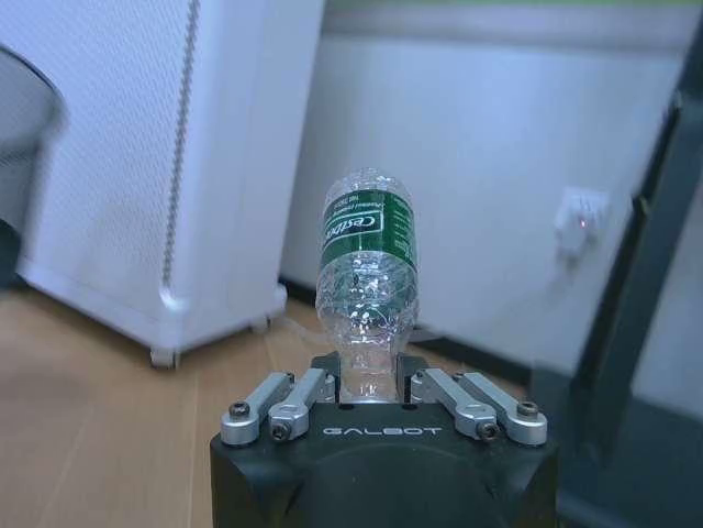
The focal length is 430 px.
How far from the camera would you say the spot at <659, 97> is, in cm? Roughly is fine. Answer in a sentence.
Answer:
The range from the camera to the spot at <659, 97> is 77 cm.
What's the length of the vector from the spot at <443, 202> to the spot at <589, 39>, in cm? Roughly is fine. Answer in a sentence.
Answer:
Measured in 3D, the distance from the spot at <443, 202> to the spot at <589, 39> is 41 cm.
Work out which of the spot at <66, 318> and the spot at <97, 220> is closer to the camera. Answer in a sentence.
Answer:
In this photo, of the spot at <66, 318> and the spot at <97, 220>, the one closer to the camera is the spot at <97, 220>.
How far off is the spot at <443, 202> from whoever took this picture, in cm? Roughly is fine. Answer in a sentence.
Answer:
The camera sees the spot at <443, 202> at a depth of 98 cm.
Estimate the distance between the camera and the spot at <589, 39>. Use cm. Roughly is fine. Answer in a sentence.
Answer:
The range from the camera to the spot at <589, 39> is 81 cm.
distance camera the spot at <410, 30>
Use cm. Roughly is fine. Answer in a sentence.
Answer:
In camera coordinates, the spot at <410, 30> has a depth of 96 cm.
